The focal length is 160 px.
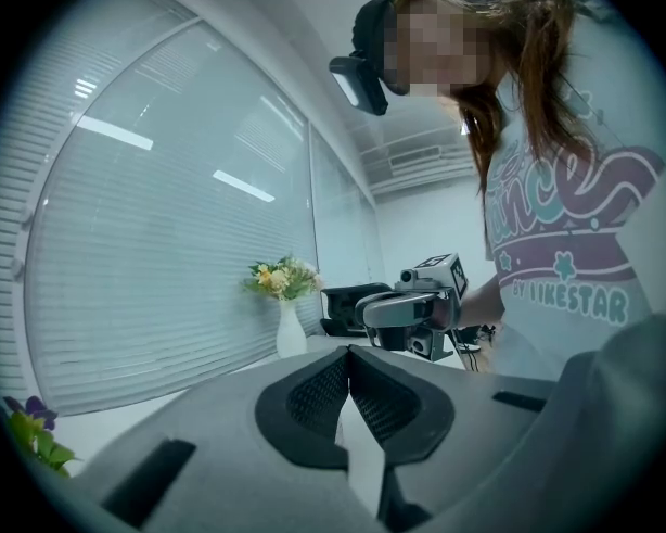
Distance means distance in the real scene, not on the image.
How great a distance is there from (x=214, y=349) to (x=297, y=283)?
0.350 m

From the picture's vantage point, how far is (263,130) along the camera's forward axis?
0.748 m

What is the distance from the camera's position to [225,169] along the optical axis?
54.9 cm

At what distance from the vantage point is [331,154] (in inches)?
61.81

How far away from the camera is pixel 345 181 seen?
1.822m

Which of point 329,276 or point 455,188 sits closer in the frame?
point 329,276

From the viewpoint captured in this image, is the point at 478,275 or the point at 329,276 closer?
the point at 329,276

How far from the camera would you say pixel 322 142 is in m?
1.414

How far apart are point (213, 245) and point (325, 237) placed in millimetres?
800

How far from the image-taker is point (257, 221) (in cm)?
67.9

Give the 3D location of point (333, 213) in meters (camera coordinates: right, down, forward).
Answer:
(0.002, -0.459, 1.376)

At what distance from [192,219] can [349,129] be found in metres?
2.659

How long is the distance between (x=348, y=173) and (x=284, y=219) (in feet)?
5.278

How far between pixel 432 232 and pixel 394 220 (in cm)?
71.6

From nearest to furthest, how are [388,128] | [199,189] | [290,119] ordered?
1. [199,189]
2. [290,119]
3. [388,128]

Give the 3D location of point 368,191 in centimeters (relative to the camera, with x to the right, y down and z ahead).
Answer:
(60.1, -130.3, 265.5)

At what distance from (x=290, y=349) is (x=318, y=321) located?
0.417 m

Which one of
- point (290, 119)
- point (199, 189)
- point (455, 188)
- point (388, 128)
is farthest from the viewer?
point (455, 188)

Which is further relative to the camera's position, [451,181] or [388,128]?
[451,181]

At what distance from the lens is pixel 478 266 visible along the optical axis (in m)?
2.148

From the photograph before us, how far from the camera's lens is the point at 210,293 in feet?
1.529

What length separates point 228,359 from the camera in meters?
0.464

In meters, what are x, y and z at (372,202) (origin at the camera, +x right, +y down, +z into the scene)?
(0.733, -1.204, 2.899)
